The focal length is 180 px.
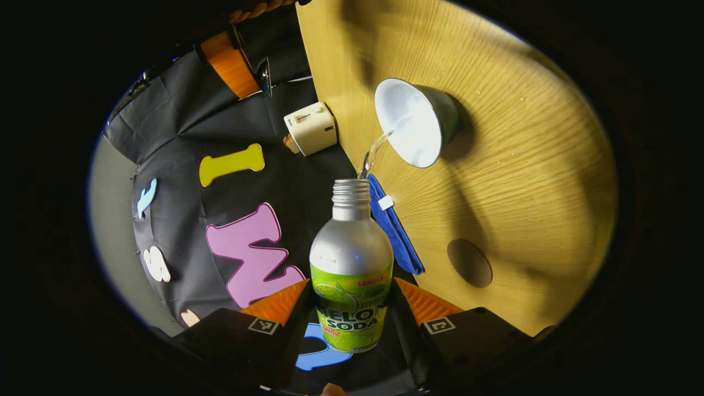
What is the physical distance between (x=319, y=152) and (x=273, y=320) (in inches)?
22.98

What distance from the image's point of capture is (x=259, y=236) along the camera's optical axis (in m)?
0.467

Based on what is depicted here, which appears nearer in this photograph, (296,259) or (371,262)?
(371,262)

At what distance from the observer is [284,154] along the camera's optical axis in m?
0.557

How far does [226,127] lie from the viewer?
55.8 cm

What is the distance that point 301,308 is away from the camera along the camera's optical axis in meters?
0.090

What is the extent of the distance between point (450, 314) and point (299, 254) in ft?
1.531

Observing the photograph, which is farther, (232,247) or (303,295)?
(232,247)

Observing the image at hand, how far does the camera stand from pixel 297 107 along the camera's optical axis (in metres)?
0.620

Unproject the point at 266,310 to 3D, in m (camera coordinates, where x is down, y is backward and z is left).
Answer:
(0.076, -0.079, 0.053)

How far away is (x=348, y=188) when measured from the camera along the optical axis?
0.105 metres

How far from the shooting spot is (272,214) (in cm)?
49.0

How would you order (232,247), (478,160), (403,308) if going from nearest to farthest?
(403,308) < (478,160) < (232,247)

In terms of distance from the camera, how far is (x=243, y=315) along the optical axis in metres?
0.064

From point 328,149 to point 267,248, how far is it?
0.423 meters

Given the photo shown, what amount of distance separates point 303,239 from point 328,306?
0.409 metres

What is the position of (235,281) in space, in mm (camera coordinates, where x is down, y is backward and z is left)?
(291, -416, 375)
